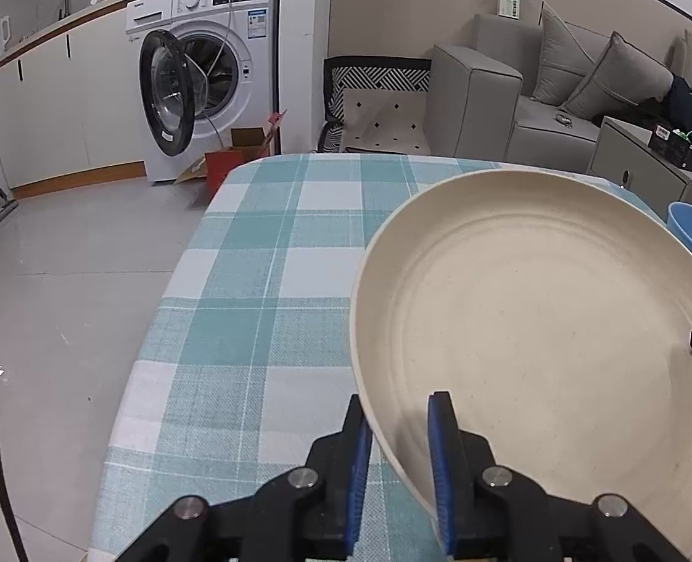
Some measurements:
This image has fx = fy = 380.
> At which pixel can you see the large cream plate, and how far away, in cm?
(552, 329), 14.7 cm
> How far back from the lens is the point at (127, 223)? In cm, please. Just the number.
129.8
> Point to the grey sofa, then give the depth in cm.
(549, 119), 119.8 cm
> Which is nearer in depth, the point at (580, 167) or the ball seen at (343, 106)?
Not in the image.
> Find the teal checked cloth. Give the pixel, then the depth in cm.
(256, 298), 32.4 cm
